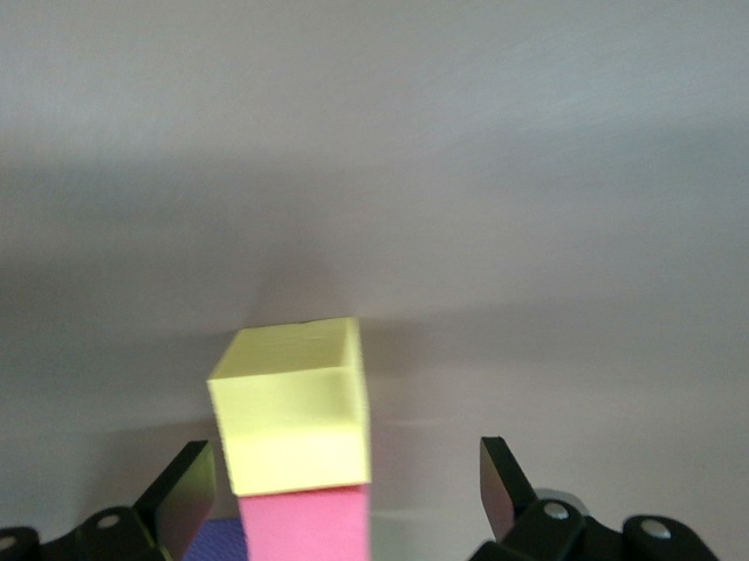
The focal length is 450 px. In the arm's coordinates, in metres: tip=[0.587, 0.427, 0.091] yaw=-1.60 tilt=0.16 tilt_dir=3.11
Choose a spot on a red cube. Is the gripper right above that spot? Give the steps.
Red cube: pixel (306, 525)
Spot straight below the gripper: (351, 403)
Offset right in the picture ≈ -0.025 m
Offset up in the picture ≈ -0.070 m
Picture right, in the arm's axes = (cos(yaw), sin(yaw)) = (cos(-1.60), sin(-1.60)) = (-0.029, -1.000)
Picture up, in the arm's axes = (-sin(yaw), cos(yaw)) = (1.000, -0.029)
Move = offset right · picture right + offset up · picture up = -0.025 · (-0.029, -1.000) + (-0.070) · (1.000, -0.029) = (-0.069, 0.027) m
Target = tip + move = (0.587, 0.427) + (-0.069, 0.027) = (0.518, 0.454) m
Distance to move = √((-0.069)² + 0.027²) = 0.074 m
Lined up (within 0.02 m)? 0.074 ≥ 0.02, so no
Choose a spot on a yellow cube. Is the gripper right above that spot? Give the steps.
Yellow cube: pixel (294, 403)
Spot straight below the gripper: (351, 403)
Offset right in the picture ≈ -0.024 m
Offset up in the picture ≈ 0.001 m
Picture right, in the arm's axes = (cos(yaw), sin(yaw)) = (cos(-1.60), sin(-1.60)) = (-0.029, -1.000)
Picture up, in the arm's axes = (-sin(yaw), cos(yaw)) = (1.000, -0.029)
Move = offset right · picture right + offset up · picture up = -0.024 · (-0.029, -1.000) + 0.001 · (1.000, -0.029) = (0.002, 0.024) m
Target = tip + move = (0.587, 0.427) + (0.002, 0.024) = (0.589, 0.451) m
Distance to move = √(0.002² + 0.024²) = 0.024 m
Lined up (within 0.02 m)? 0.024 ≥ 0.02, so no
